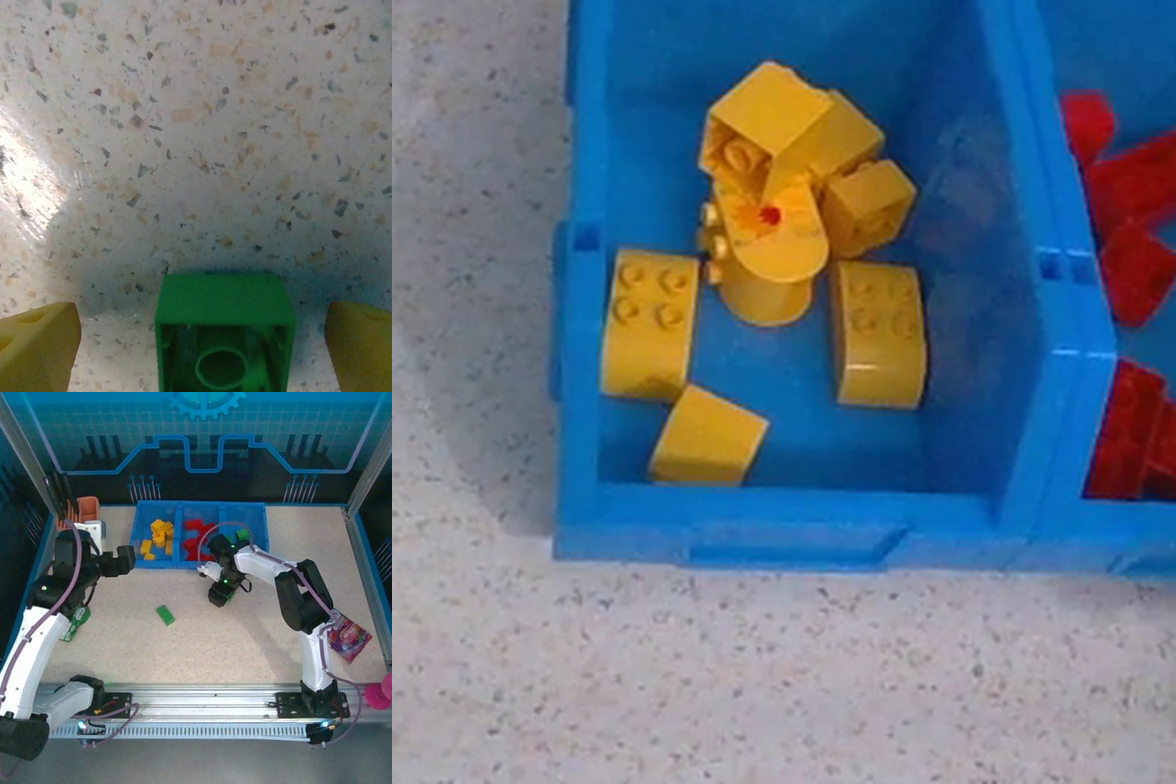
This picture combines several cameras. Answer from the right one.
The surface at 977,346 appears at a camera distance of 39.8 cm.
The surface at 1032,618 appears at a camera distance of 42.3 cm.
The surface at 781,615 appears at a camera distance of 40.5 cm.
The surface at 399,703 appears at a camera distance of 36.5 cm.
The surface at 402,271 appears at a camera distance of 44.3 cm.
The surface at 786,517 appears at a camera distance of 36.2 cm.
